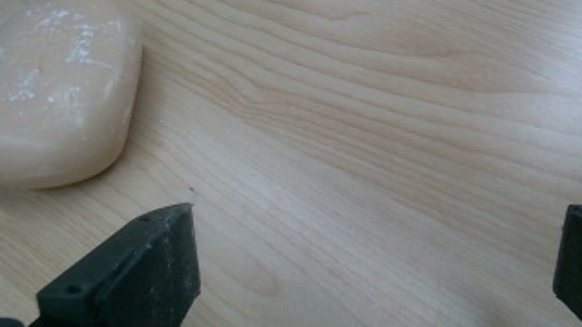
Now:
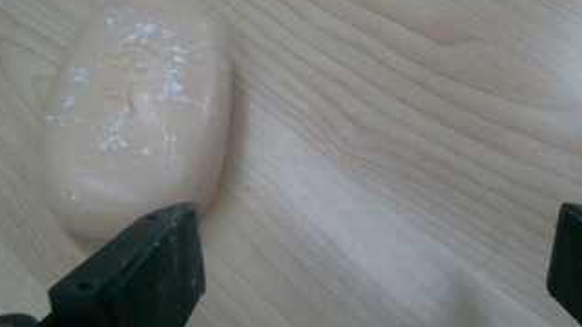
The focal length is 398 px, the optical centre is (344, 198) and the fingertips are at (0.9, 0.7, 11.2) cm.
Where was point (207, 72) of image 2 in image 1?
[112, 42]
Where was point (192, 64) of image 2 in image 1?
[99, 37]
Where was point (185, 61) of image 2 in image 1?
[92, 34]
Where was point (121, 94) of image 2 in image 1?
[32, 60]
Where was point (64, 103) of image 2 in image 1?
out of view
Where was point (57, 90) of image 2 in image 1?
out of view
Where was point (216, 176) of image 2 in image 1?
[121, 126]
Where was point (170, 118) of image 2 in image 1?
[75, 74]
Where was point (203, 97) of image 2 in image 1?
[107, 60]
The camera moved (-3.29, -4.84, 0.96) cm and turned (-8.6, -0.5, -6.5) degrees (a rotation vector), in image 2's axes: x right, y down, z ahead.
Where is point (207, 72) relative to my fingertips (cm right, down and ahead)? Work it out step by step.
In image 1: (112, 42)
Lens distortion: small
With the camera's turn undone = (112, 42) rotated by (8.6, 0.5, 6.5) degrees = (122, -59)
Disparity in y = -59 - 72 = -131 px
Pixels from centre = -59 - 198 = -257 px
Depth = (focal length * move down - pixels from centre * move ahead) / disparity = (398 * (-4.84) - (-257) * 0.96) / (-131) = (-1926.32 - (-246.72)) / (-131) = -1679.6 / (-131) = 12.8 cm
Right of the camera = (x - centre x) * depth / focal length = (207 - 344) * 12.8 / 398 = -4.4 cm
Down from the camera = (y - centre y) * depth / focal length = (72 - 198) * 12.8 / 398 = -4.1 cm
Offset = (right, down, depth) - fingertips = (-4.4, -4.1, 12.8) - (0.9, 0.7, 11.2) = (-5.3, -4.8, 1.6) cm
Between the fingers? no
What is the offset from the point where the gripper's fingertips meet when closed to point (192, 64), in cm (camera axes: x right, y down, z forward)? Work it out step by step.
In image 1: (99, 37)
Lens distortion: small
With the camera's turn undone = (99, 37) rotated by (8.6, 0.5, 6.5) degrees = (109, -66)
Disparity in y = -66 - 64 = -130 px
Pixels from centre = -66 - 198 = -264 px
Depth = (focal length * move down - pixels from centre * move ahead) / disparity = (398 * (-4.84) - (-264) * 0.96) / (-130) = (-1926.32 - (-253.44)) / (-130) = -1672.88 / (-130) = 12.9 cm
Right of the camera = (x - centre x) * depth / focal length = (192 - 344) * 12.9 / 398 = -4.9 cm
Down from the camera = (y - centre y) * depth / focal length = (64 - 198) * 12.9 / 398 = -4.3 cm
Offset = (right, down, depth) - fingertips = (-4.9, -4.3, 12.9) - (0.9, 0.7, 11.2) = (-5.8, -5.0, 1.7) cm
Between the fingers? no
